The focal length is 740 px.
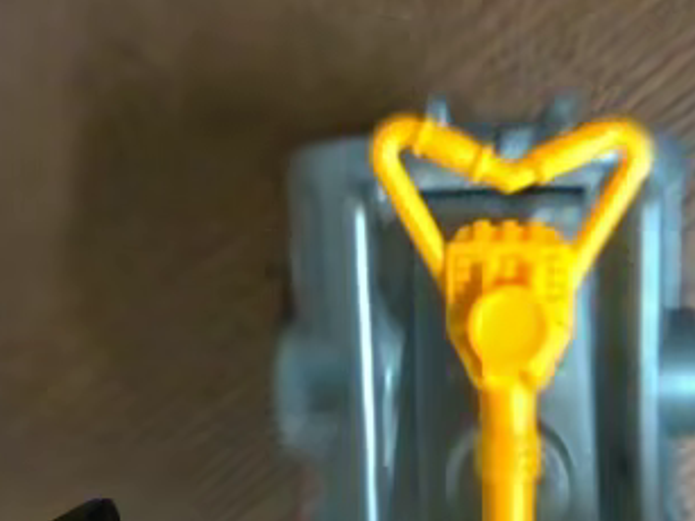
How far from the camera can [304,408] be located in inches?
3.13

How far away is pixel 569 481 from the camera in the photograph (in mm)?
71

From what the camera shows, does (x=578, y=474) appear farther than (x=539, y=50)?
No

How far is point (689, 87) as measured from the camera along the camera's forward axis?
0.434 ft

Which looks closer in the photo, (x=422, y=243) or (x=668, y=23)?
(x=422, y=243)

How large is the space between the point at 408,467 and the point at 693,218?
0.089 meters

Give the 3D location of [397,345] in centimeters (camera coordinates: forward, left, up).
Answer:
(7.4, -0.5, -0.9)

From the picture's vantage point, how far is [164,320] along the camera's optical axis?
147 mm

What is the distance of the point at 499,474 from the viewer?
66 mm

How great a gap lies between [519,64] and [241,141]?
0.055m

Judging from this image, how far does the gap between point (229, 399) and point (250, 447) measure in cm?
1.0

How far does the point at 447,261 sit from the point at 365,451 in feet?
0.073

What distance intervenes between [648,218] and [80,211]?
0.112 m

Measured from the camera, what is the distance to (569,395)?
2.79 inches

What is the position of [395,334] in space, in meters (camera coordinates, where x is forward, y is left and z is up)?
(0.074, -0.005, -0.007)

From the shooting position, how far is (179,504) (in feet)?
0.487

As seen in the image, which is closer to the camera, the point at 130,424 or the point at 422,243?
the point at 422,243

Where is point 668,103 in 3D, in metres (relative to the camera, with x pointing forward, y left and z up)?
(0.133, -0.061, 0.030)

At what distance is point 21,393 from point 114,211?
0.128 ft

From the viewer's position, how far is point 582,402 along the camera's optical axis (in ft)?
0.233

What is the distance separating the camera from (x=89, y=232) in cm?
14.8
